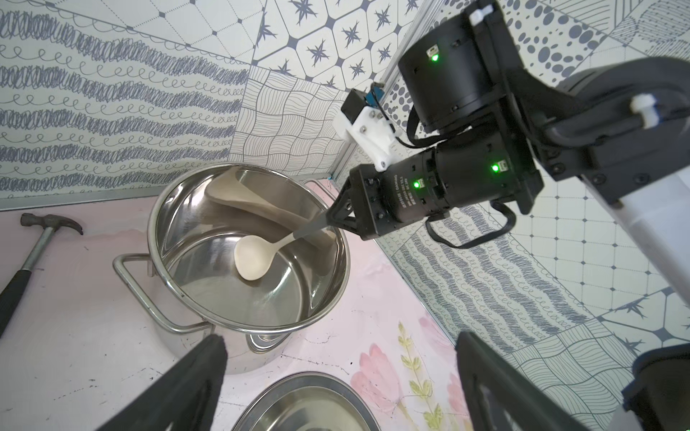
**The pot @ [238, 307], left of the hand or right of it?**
Left for the pot @ [238, 307].

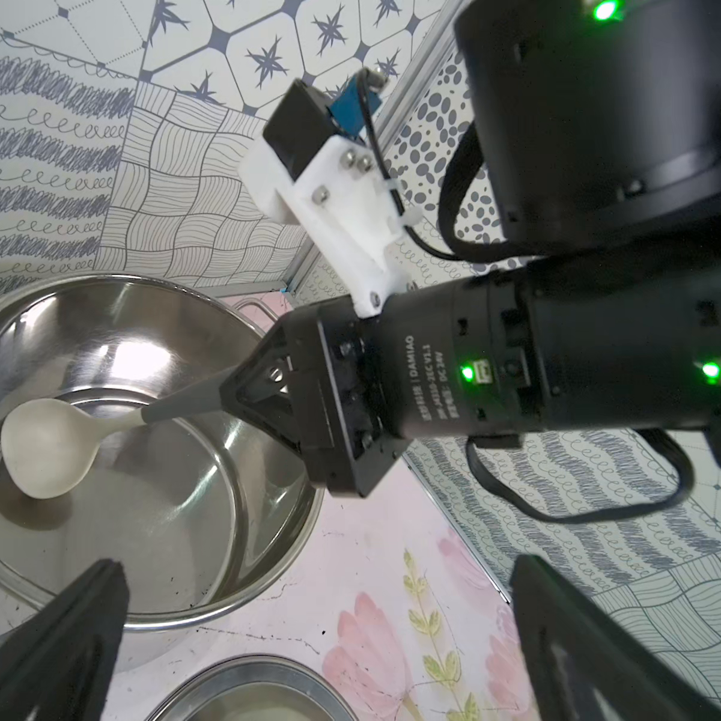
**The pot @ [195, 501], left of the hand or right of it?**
Left for the pot @ [195, 501].

